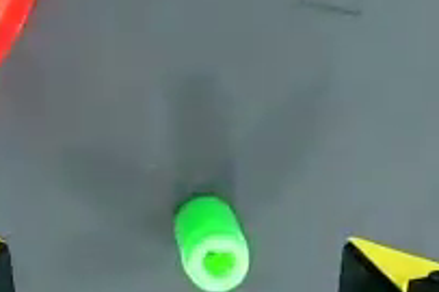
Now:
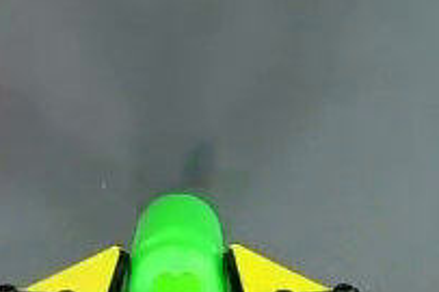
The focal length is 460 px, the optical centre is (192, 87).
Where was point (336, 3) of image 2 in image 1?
[340, 33]
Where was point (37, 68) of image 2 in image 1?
[92, 71]
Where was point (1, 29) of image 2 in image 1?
[60, 36]
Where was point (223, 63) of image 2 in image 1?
[247, 77]
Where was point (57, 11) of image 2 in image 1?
[111, 25]
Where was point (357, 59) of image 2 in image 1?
[354, 79]
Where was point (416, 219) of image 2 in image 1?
[396, 213]
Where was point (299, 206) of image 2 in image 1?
[302, 197]
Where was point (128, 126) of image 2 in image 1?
[167, 124]
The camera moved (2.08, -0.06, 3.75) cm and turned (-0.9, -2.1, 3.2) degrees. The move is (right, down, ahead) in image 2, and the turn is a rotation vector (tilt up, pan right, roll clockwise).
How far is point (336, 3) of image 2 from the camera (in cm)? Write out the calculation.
In image 1: (340, 33)
Lens distortion: too large to triangulate
Depth by eye ≈ 17.4 cm
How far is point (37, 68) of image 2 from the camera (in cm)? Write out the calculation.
In image 1: (92, 71)
Lens distortion: too large to triangulate
Depth by eye ≈ 16.9 cm
